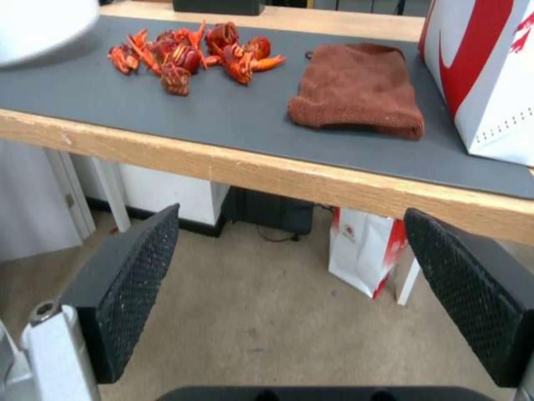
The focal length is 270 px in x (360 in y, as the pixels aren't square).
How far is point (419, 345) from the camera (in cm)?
100.8
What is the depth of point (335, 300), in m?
1.13
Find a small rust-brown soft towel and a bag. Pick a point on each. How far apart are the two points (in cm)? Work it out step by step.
Small rust-brown soft towel: pixel (353, 84), depth ≈ 30.0 cm
Bag: pixel (367, 243), depth ≈ 102.6 cm
Difference in the image plane ≈ 35.1 cm
Depth difference = 102.6 - 30.0 = 72.6 cm
Straight-line distance = √(difference in the image plane² + depth difference²) = √(35.1² + 72.6²) = 80.6 cm
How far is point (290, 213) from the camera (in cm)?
129.8
